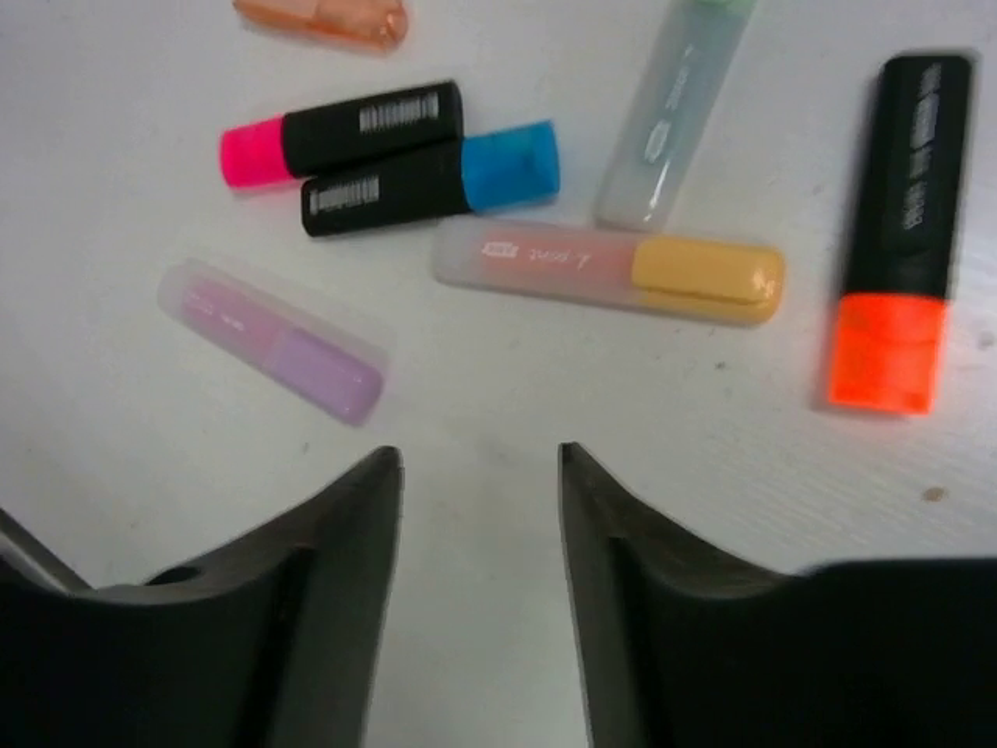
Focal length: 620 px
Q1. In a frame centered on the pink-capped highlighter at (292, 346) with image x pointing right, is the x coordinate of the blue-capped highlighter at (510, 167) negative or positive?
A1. positive

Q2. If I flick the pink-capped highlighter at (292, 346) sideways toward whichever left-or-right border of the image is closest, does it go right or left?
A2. left

